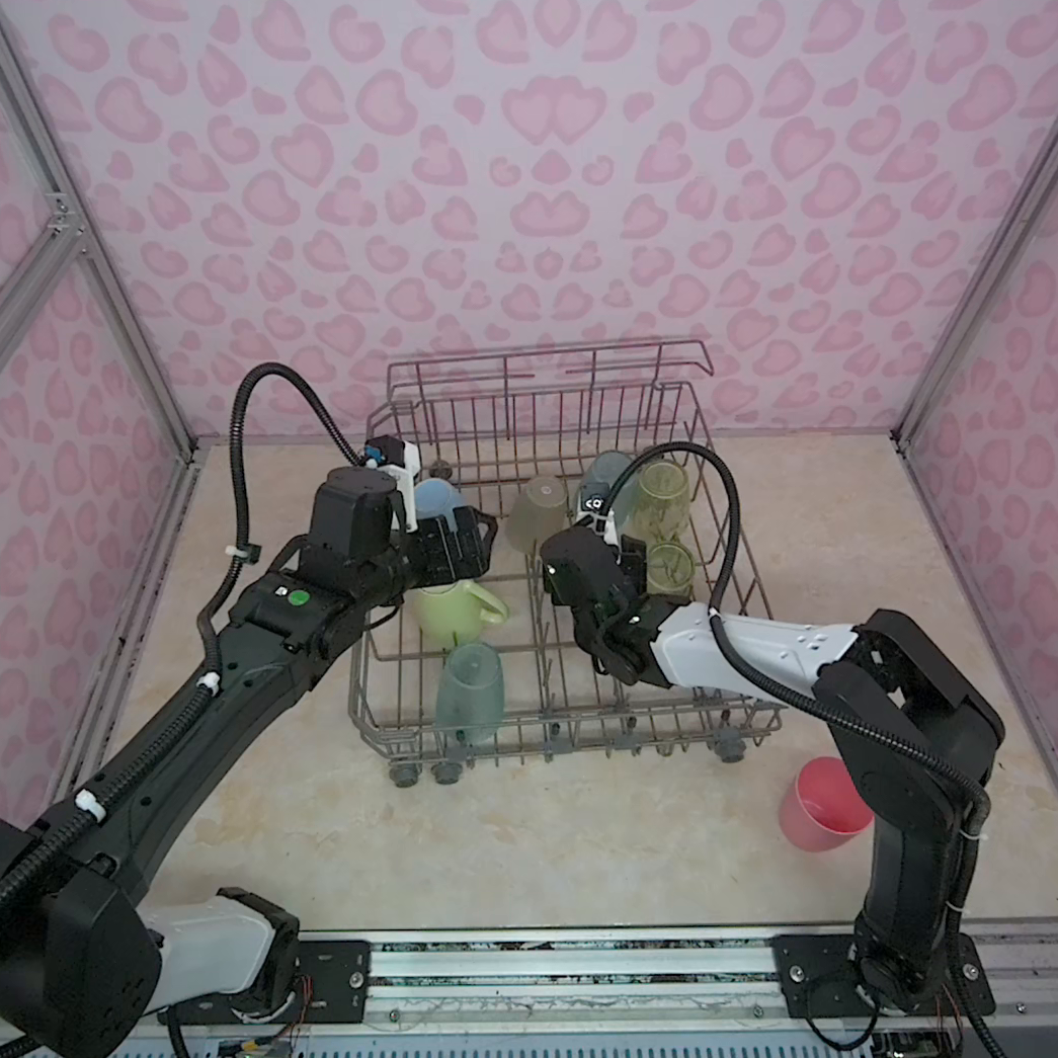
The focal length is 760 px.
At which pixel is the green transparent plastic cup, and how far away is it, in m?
(662, 505), 1.005 m
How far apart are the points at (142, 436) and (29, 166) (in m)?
0.403
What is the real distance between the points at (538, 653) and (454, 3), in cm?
74.0
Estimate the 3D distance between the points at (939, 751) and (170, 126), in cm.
98.9
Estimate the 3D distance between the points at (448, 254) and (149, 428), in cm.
54.7
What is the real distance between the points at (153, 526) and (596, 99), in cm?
87.8
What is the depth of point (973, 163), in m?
0.930
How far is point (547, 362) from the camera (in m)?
1.154
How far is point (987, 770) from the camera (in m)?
0.519
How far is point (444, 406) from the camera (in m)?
1.067
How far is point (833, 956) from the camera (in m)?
0.755
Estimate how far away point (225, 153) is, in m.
0.913
